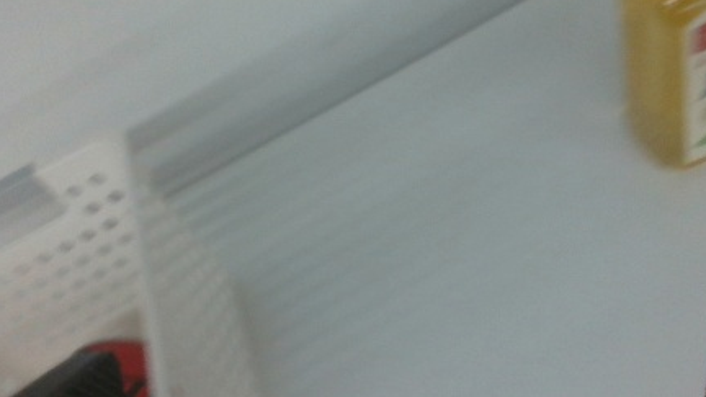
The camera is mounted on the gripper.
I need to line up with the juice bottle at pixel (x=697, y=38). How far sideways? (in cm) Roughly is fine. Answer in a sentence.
Measured sideways from the fingers, the position of the juice bottle at pixel (x=697, y=38) is 14cm to the right.

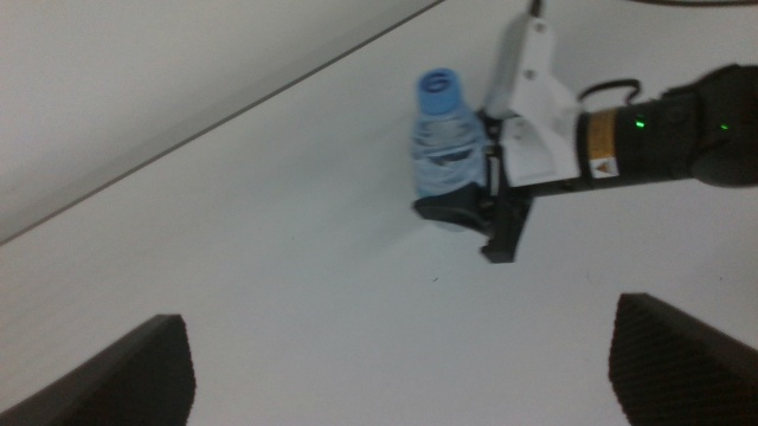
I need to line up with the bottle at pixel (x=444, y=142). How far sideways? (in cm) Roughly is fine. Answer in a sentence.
Measured sideways from the fingers, the position of the bottle at pixel (x=444, y=142) is 4cm to the right.

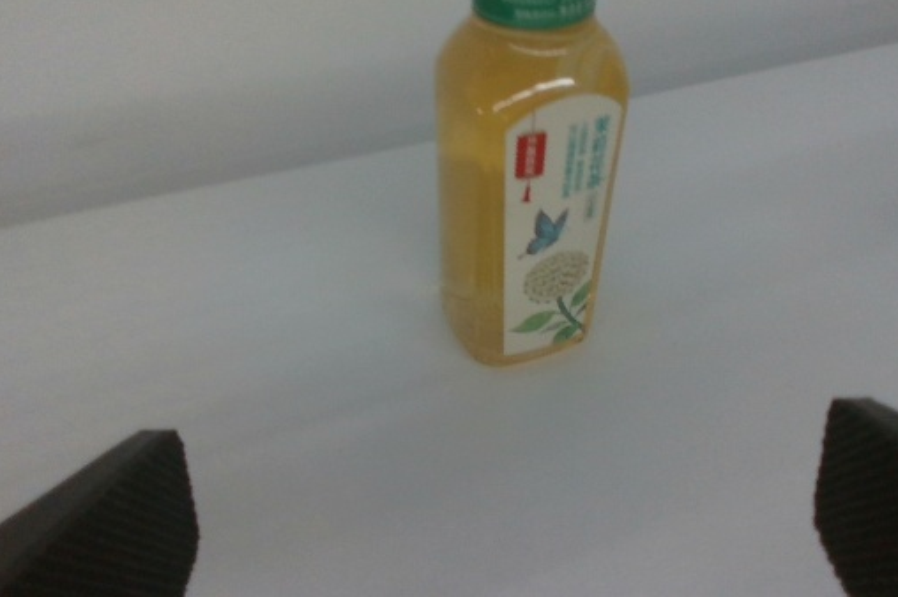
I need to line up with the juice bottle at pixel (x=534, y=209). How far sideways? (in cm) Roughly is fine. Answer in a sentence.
Measured sideways from the fingers, the position of the juice bottle at pixel (x=534, y=209) is 2cm to the right.

